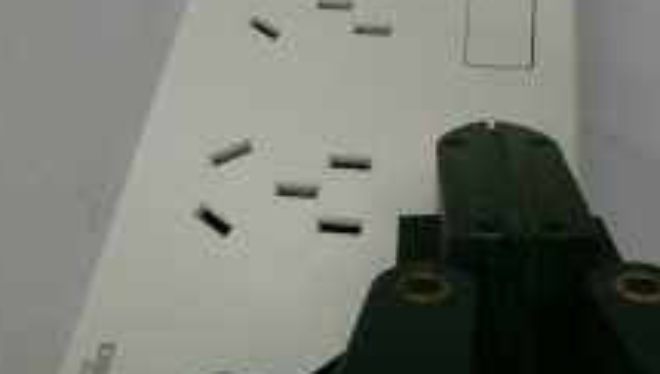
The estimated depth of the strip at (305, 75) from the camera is 14 cm.
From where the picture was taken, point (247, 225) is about 12 cm away.
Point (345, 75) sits 13 cm from the camera.
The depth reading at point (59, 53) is 18 cm.
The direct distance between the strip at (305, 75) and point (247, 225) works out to 3 cm.
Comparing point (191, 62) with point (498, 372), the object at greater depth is point (191, 62).
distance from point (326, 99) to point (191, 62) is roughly 3 cm
